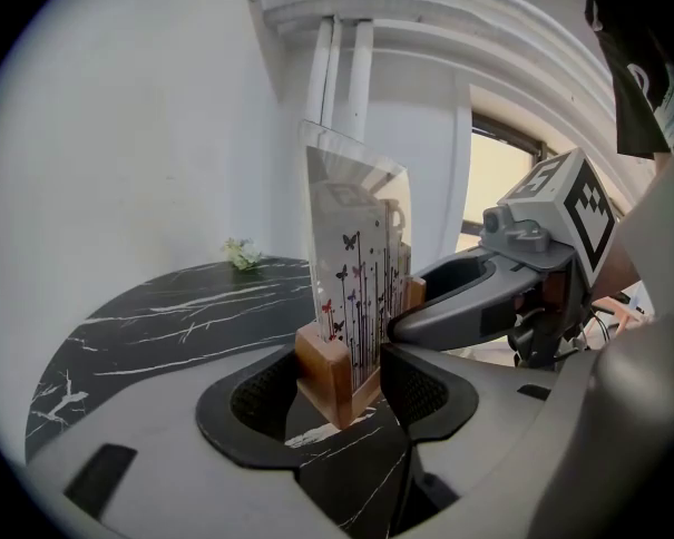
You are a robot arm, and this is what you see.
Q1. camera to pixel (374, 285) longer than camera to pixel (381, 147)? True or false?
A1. false

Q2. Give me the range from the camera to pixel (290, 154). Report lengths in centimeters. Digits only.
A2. 78.0

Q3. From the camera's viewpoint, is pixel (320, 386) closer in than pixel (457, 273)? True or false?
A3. true

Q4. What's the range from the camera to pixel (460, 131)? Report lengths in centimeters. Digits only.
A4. 61.8

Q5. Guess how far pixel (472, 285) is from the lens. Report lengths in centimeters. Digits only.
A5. 9.2

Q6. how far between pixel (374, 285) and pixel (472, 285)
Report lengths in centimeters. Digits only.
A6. 6.5

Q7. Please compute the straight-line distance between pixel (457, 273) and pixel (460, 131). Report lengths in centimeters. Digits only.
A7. 103.4

